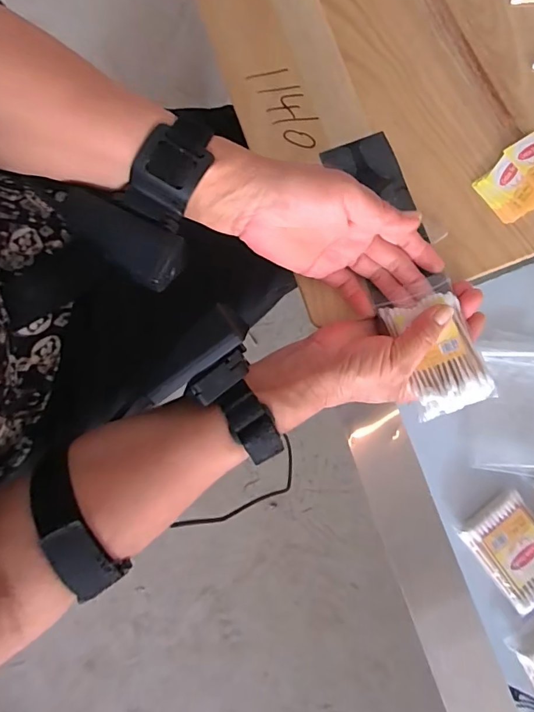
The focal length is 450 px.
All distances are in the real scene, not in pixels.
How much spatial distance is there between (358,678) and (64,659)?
0.497m

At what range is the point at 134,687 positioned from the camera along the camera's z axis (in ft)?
3.048

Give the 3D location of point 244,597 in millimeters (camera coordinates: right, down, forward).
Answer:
(-14, 400, 901)

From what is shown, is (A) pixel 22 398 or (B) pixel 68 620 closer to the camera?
(A) pixel 22 398

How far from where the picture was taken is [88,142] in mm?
253

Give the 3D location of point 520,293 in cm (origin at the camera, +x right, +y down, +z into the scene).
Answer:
(23.4, -6.0, 36.3)

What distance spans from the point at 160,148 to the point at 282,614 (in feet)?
2.764

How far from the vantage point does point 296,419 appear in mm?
315

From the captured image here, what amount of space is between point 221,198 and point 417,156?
0.588 ft

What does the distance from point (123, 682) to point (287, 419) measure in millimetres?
820

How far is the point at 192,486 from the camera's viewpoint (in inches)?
12.06

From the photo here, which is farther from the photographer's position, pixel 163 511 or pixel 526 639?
pixel 526 639

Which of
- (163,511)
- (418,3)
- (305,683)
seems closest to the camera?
(163,511)

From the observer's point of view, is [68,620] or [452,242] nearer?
[452,242]

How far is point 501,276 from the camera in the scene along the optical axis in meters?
0.365

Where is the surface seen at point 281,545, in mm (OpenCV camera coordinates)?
(50, 318, 890)

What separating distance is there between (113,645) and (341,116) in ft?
3.126

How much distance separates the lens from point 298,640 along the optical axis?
87.3 cm

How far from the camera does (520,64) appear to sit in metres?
0.314

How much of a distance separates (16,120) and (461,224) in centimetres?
29.8

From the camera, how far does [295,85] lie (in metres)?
0.357

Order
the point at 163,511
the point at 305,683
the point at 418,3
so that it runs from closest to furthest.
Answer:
the point at 163,511
the point at 418,3
the point at 305,683

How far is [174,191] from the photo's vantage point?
26.1 centimetres
